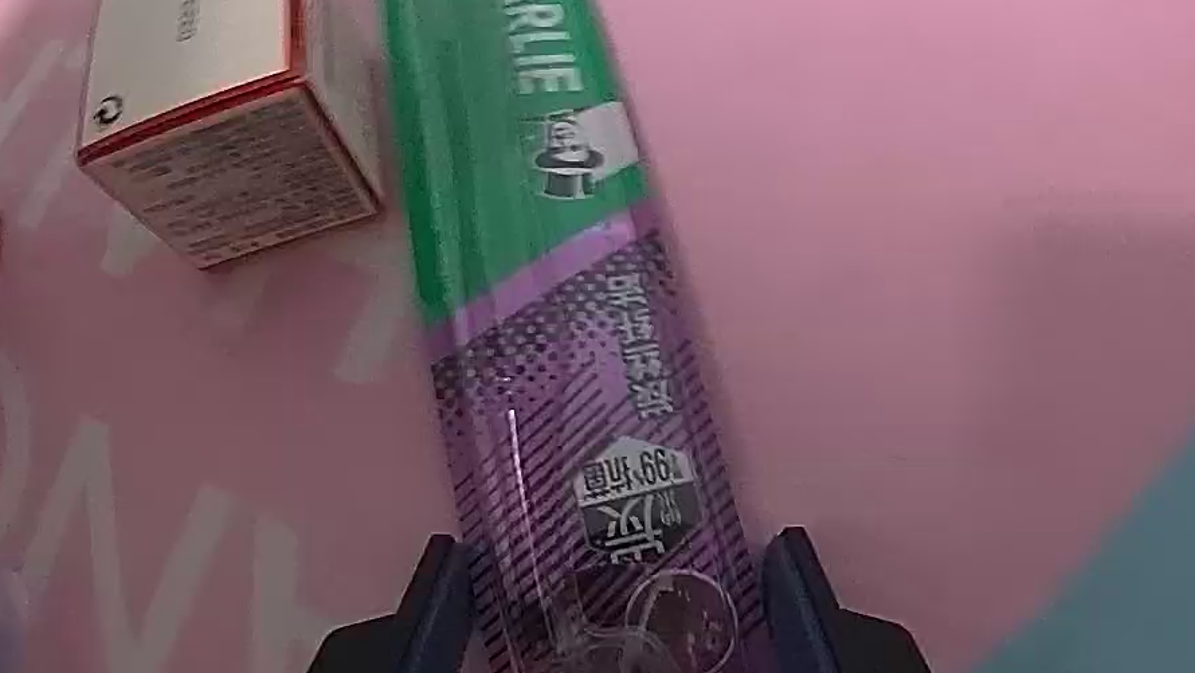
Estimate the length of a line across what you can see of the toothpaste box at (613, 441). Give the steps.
Physical span ≈ 4.2 cm
Edges: (453, 482), (713, 417)
Apparent span = sqrt((713 - 453)^2 + (482 - 417)^2) = 268 px
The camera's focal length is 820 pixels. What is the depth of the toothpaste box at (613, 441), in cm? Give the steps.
Distance from the camera = focal length * physical span / apparent span = 820 * 4.2 / 268 = 12.9 cm
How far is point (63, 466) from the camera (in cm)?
13.2
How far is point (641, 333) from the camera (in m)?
0.13
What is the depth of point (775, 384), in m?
0.13
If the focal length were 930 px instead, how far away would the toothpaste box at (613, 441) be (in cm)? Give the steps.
Distance from the camera = focal length * physical span / apparent span = 930 * 4.2 / 268 = 14.6 cm
